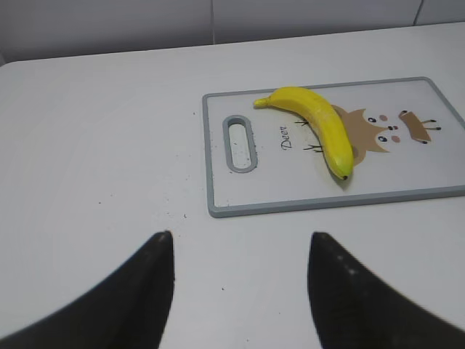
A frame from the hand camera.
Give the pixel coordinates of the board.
(219, 175)
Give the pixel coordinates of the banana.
(314, 126)
